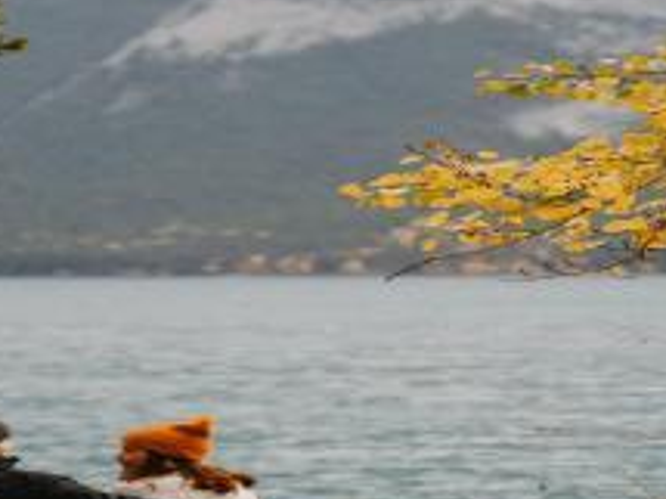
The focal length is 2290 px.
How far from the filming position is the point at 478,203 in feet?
31.3

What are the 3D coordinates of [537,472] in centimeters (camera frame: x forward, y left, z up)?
(6842, -610, -663)

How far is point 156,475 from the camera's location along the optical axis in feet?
36.5

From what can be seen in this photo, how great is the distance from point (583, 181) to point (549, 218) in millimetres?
216

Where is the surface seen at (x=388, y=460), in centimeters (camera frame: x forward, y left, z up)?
(7566, -184, -691)

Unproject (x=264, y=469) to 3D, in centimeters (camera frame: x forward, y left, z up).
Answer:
(7166, 210, -682)

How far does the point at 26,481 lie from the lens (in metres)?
10.9

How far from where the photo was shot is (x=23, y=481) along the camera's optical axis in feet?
35.8

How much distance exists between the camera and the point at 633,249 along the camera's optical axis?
9.48 meters

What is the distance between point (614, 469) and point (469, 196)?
61530 mm

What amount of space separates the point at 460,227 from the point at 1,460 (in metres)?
2.73

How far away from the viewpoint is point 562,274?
9719mm

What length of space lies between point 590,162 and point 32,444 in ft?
237

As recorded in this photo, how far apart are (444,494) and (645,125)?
53.8 metres

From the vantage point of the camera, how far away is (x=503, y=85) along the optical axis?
10.2 m

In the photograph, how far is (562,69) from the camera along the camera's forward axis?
10.2m

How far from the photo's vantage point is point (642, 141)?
9.43 meters
